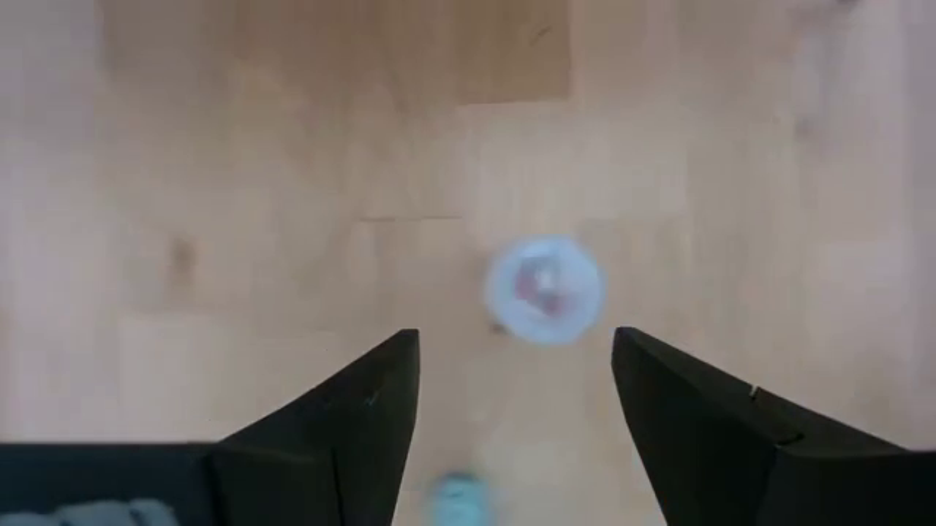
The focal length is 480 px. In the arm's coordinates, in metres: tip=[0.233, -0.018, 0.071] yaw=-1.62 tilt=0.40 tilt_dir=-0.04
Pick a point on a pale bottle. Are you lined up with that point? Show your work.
Pale bottle: pixel (544, 287)
Spot straight below the gripper: (496, 320)
Gap right in the image ≈ 0.019 m
Gap up in the image ≈ 0.013 m
Image right, in the arm's axes = (cos(yaw), sin(yaw)) = (cos(-1.62), sin(-1.62)) = (-0.049, -0.999)
Image up, in the arm's axes = (-sin(yaw), cos(yaw)) = (0.999, -0.049)
Move = gap right × image right + gap up × image up = 0.019 × (-0.049, -0.999) + 0.013 × (0.999, -0.049) = (0.012, -0.020) m
Target = tip + move = (0.233, -0.018) + (0.012, -0.020) = (0.245, -0.038) m
Length of the move = √(0.012² + (-0.020)²) = 0.023 m
Lined up (within 0.02 m)? 0.023 ≥ 0.02, so no
